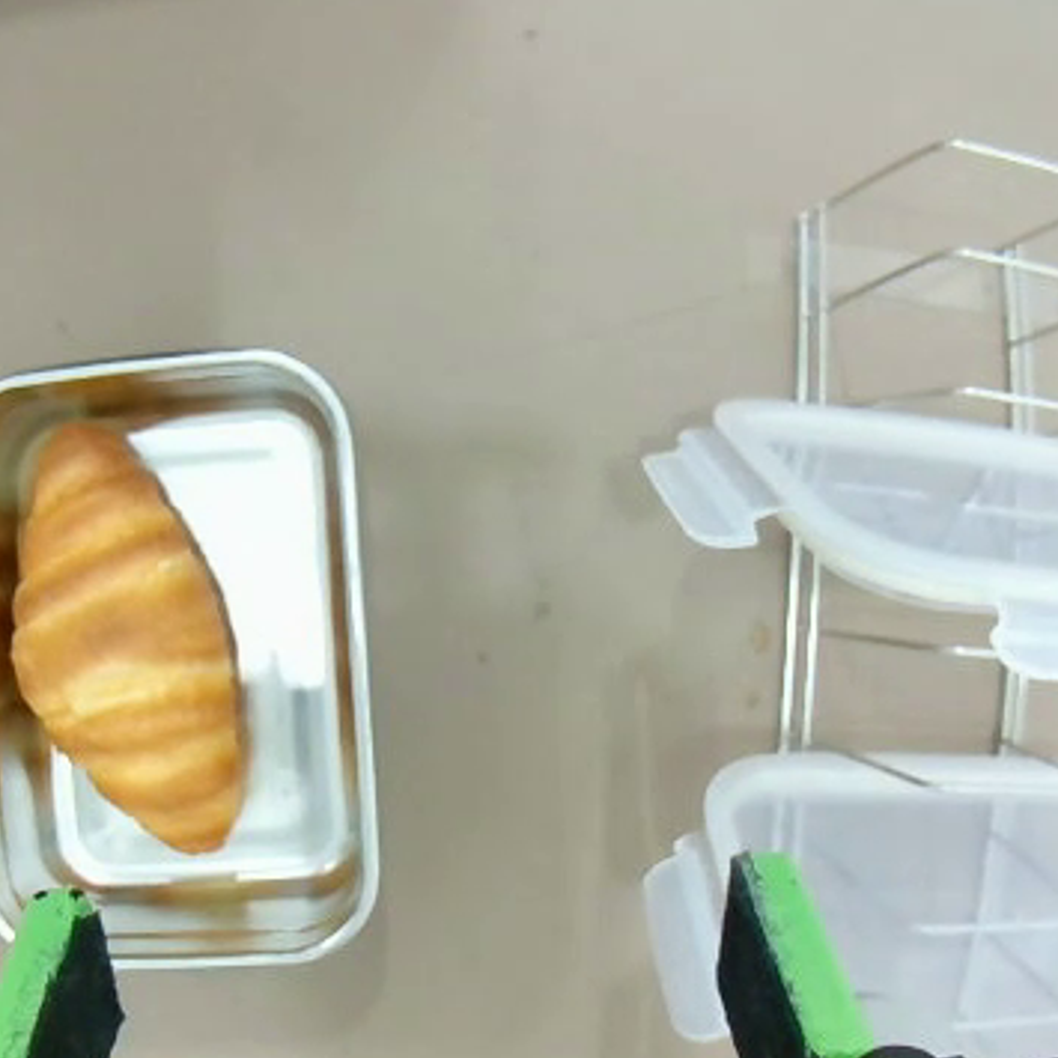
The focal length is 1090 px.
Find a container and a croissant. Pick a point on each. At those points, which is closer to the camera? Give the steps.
Container: at (239, 433), depth ≈ 36.3 cm
Croissant: at (120, 627), depth ≈ 32.3 cm
Compare the depths: 32.3 < 36.3
Closer: croissant
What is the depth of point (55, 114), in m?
0.35
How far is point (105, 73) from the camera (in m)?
0.35
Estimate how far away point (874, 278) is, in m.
0.36
